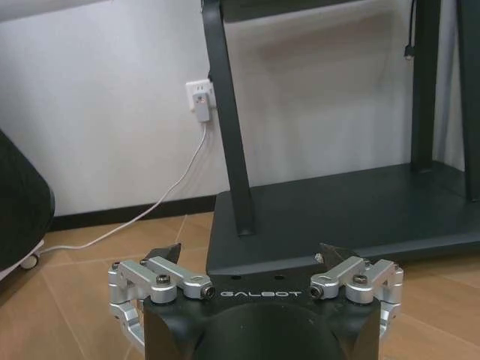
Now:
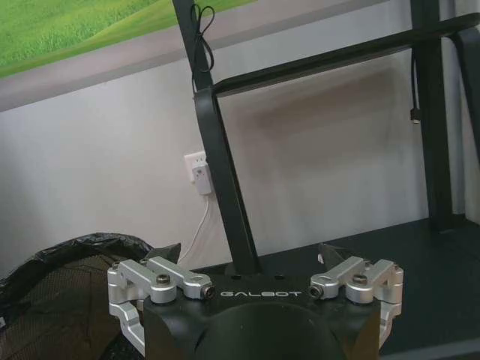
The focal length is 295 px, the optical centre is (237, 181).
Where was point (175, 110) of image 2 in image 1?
[180, 35]
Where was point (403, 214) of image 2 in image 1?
[387, 157]
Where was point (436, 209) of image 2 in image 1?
[418, 149]
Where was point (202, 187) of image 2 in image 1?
[201, 115]
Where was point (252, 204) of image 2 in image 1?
[247, 137]
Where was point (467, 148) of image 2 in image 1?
[453, 93]
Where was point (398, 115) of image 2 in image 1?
[394, 58]
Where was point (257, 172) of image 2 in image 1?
[255, 105]
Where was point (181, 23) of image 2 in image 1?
out of view
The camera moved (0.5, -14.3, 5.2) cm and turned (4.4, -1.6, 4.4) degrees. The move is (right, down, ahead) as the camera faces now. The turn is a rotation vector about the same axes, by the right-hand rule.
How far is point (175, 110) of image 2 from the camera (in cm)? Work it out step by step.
Match in image 1: (180, 35)
Lens distortion: small
Corrected for the turn = (180, 35) rotated by (-4.4, 1.6, -4.4) degrees = (181, 67)
Parallax in y = 67 − 110 = -43 px
Pixels from centre = 67 − 181 = -114 px
Depth = (focal length × move down − pixels from centre × move ahead) / parallax = (295 × (-14.3) − (-114) × 5.2) / (-43) = (-4218.5 − (-592.8)) / (-43) = -3625.7 / (-43) = 84.3 cm
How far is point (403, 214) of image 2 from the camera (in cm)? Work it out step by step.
Match in image 1: (387, 157)
Lens distortion: small
Corrected for the turn = (387, 157) rotated by (-4.4, 1.6, -4.4) degrees = (395, 168)
Parallax in y = 168 − 214 = -46 px
Pixels from centre = 168 − 181 = -13 px
Depth = (focal length × move down − pixels from centre × move ahead) / parallax = (295 × (-14.3) − (-13) × 5.2) / (-46) = (-4218.5 − (-67.6)) / (-46) = -4150.9 / (-46) = 90.2 cm
